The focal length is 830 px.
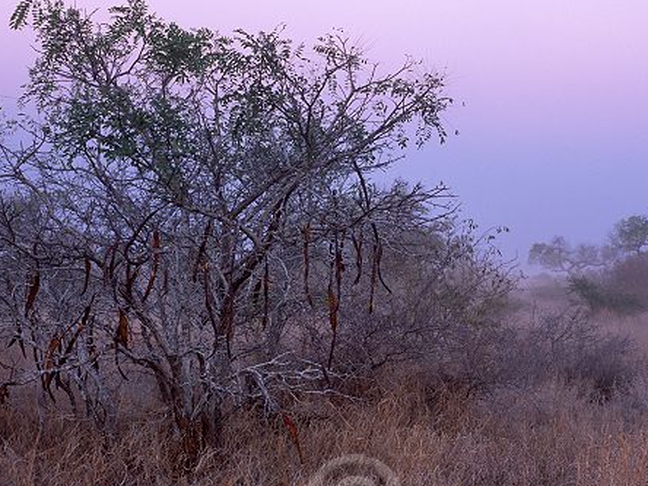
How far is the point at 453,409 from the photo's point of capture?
24.4 ft

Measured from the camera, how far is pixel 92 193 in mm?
5622

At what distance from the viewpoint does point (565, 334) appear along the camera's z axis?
445 inches

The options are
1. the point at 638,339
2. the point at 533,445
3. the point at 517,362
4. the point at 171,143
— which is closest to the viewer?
the point at 171,143

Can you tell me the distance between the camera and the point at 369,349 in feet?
25.6

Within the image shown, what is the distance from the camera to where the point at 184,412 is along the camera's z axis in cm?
582

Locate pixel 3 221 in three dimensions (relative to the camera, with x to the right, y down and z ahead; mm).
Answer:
(-1975, -134, 5262)

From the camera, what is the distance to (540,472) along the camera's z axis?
5.59 m

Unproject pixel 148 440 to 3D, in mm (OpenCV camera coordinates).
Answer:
(-1216, 1366, 5831)

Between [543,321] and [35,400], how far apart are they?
715cm

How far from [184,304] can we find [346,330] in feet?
7.29

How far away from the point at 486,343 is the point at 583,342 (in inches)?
145

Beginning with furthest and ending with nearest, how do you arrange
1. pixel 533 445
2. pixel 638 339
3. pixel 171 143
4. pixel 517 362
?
pixel 638 339 → pixel 517 362 → pixel 533 445 → pixel 171 143

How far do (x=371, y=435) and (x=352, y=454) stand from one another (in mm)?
492

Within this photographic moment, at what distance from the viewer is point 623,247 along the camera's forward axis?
115 feet

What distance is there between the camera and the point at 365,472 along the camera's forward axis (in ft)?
17.9

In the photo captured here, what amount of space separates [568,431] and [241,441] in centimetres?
270

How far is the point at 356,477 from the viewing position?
5345 mm

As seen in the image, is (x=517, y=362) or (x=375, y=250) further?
(x=517, y=362)

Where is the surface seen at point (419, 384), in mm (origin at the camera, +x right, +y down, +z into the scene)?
(902, 1336, 7820)

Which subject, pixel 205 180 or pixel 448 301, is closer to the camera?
pixel 205 180

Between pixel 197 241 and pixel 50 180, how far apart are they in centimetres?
106

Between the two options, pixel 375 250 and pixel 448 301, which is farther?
pixel 448 301
